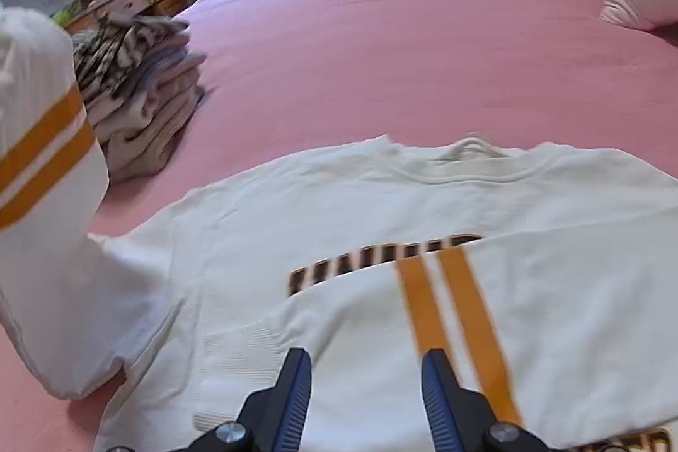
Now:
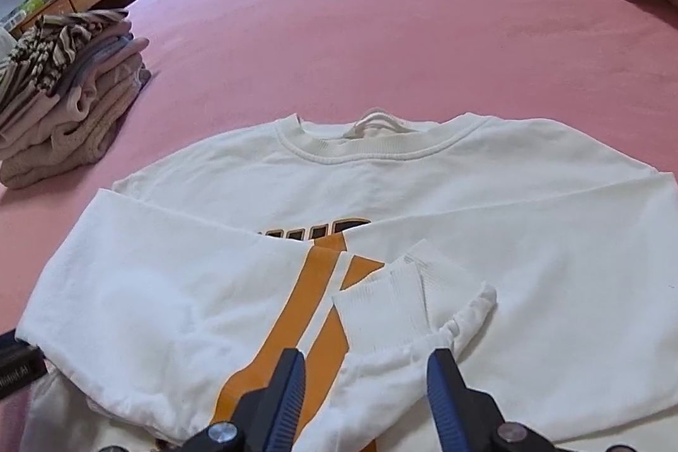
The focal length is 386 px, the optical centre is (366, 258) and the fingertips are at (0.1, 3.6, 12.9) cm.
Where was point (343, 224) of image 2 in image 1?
[458, 238]
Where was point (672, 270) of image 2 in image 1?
out of view
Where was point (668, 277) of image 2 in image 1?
out of view
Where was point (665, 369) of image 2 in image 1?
out of view
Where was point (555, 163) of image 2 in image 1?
[626, 187]
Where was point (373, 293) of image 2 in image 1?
[501, 300]
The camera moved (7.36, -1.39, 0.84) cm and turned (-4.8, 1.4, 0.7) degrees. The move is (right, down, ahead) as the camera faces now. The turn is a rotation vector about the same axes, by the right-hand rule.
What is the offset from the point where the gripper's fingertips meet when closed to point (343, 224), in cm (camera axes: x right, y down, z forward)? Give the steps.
In image 1: (458, 238)
Lens distortion: small
Without the rotation = (458, 238) rotated by (4.8, -1.4, -0.7) degrees = (448, 204)
Parallax in x = 448 − 343 = 105 px
Pixels from centre = 448 − 366 = 82 px
Depth = (focal length × move right − pixels from centre × move ahead) / parallax = (386 × 7.36 − 82 × 0.84) / 105 = (2840.96 − 68.88) / 105 = 2772.08 / 105 = 26.4 cm
Right of the camera = (x − centre x) × depth / focal length = (343 − 366) × 26.4 / 386 = -1.6 cm
Down from the camera = (y − centre y) × depth / focal length = (224 − 258) × 26.4 / 386 = -2.3 cm
From the fingertips = (right, down, depth) − fingertips = (-1.6, -2.3, 26.4) − (0.1, 3.6, 12.9) = (-1.7, -5.9, 13.5) cm
Would closing now pinch that exact spot? no
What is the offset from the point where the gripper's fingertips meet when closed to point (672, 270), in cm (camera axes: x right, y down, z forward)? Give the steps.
In image 1: out of view, so can't triangulate
Depth ≈ 19.7 cm
Right of the camera ≈ 20.4 cm
Down from the camera ≈ 0.8 cm
From the fingertips = (right, down, depth) − fingertips = (20.4, 0.8, 19.7) − (0.1, 3.6, 12.9) = (20.3, -2.8, 6.8) cm
Would closing now pinch that exact spot? no
